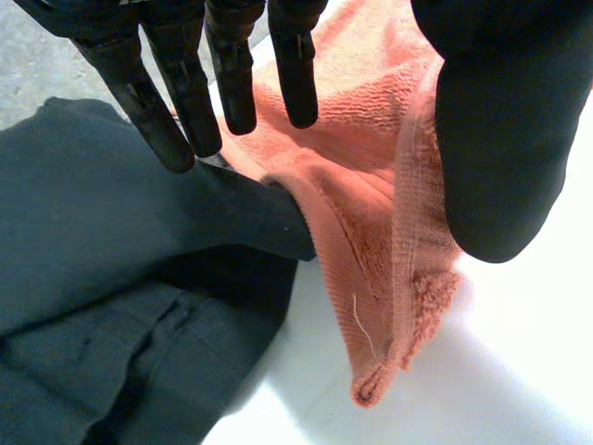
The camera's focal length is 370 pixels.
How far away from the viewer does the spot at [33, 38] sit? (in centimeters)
47.3 cm
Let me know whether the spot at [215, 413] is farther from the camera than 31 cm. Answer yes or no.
no
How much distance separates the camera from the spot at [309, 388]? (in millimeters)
140 mm
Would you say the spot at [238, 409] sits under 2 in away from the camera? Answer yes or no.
no
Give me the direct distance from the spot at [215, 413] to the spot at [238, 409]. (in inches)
0.4 in
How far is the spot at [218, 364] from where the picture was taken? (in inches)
5.9 in
